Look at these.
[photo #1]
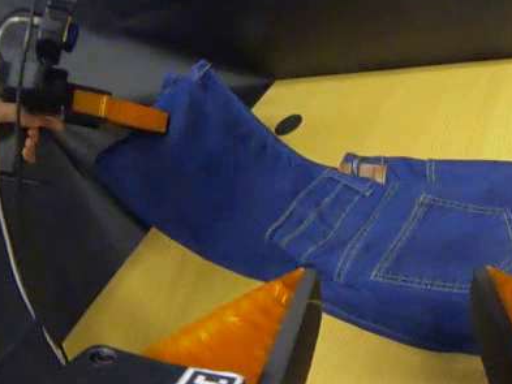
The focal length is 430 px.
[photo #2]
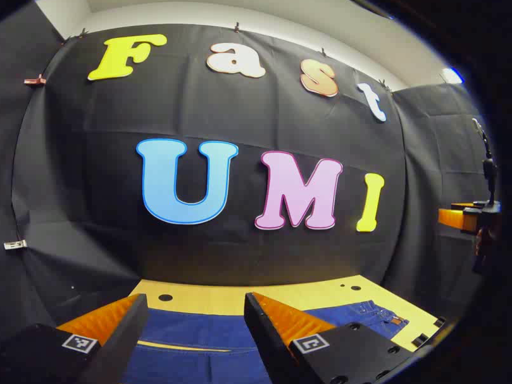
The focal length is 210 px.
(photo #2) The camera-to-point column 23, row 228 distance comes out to 337 millimetres.
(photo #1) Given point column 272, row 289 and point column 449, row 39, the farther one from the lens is point column 449, row 39.
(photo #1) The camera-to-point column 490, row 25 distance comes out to 422 millimetres.
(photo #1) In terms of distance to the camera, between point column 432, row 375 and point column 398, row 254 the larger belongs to point column 398, row 254.
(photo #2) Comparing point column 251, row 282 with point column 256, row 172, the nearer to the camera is point column 256, row 172.
